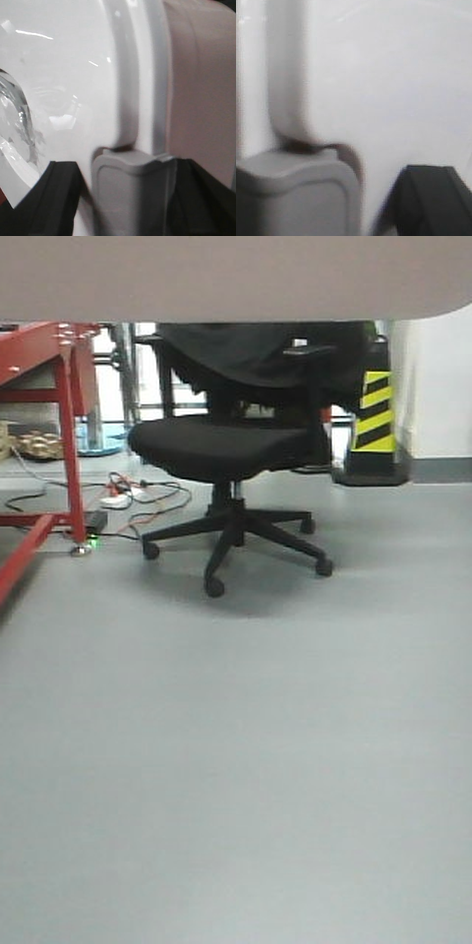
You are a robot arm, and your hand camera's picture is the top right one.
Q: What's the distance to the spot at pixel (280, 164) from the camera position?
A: 89 millimetres.
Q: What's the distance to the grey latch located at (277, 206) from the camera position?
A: 86 millimetres.
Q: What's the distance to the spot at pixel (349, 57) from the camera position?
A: 94 millimetres.
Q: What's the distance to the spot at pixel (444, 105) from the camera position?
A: 116 millimetres.
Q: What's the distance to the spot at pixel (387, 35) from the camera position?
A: 102 millimetres.
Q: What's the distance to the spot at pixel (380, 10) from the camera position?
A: 97 millimetres.
